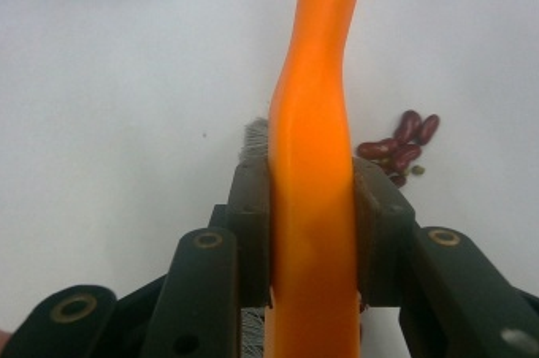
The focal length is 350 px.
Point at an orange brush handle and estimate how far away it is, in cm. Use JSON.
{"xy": [313, 159], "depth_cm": 8.0}
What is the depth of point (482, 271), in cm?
6.2
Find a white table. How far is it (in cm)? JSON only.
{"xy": [87, 119], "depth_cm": 17.5}
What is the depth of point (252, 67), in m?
0.17
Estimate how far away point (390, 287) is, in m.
0.08
